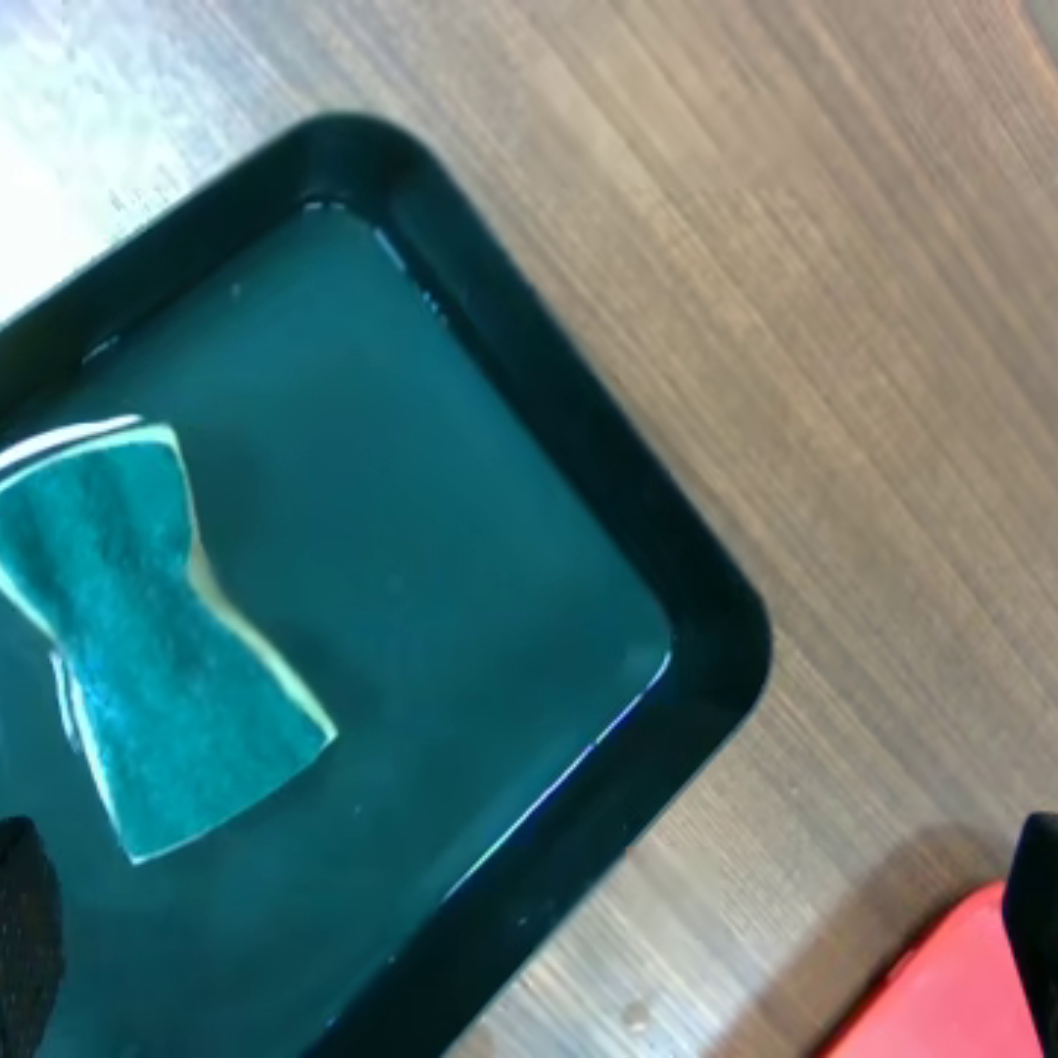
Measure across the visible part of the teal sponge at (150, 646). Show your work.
True size ≈ 9.3 cm
Edges: (44, 463), (245, 809)
Size in the image = √((245 - 44)² + (809 - 463)²) = 400 px
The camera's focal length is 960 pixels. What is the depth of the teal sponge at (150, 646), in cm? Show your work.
Distance = focal length × true size / size in the image = 960 × 9.3 / 400 = 22.3 cm
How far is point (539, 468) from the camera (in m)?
0.279
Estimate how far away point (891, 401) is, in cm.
33.7
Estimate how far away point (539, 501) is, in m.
0.279
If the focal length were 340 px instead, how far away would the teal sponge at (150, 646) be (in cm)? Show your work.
Distance = focal length × true size / size in the image = 340 × 9.3 / 400 = 7.9 cm
